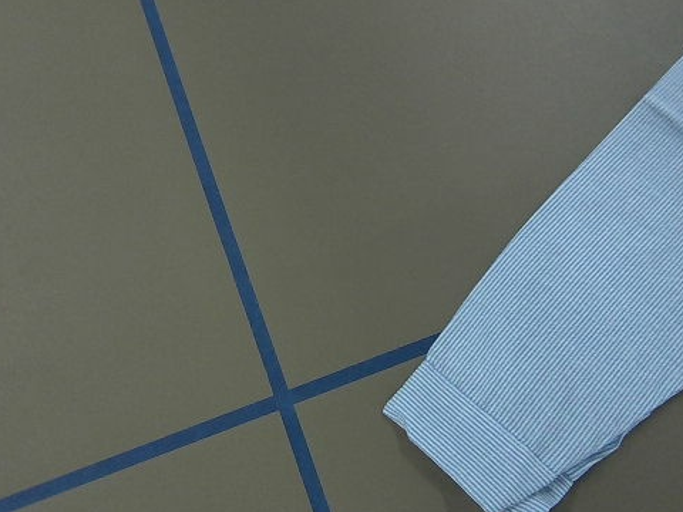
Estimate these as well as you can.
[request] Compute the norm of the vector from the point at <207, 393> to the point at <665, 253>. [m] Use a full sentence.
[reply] Measured point to point, the point at <207, 393> and the point at <665, 253> are 0.313 m apart.
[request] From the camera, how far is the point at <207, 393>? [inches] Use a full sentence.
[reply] The z-distance from the camera to the point at <207, 393> is 16.8 in.
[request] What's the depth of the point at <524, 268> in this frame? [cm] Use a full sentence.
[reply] The point at <524, 268> has a depth from the camera of 43.4 cm.
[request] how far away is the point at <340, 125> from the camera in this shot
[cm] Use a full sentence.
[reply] The range from the camera to the point at <340, 125> is 47.4 cm.
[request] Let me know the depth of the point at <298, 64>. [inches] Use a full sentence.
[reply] The camera is separated from the point at <298, 64> by 19.3 in.
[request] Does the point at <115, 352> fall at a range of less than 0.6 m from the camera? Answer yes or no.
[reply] yes
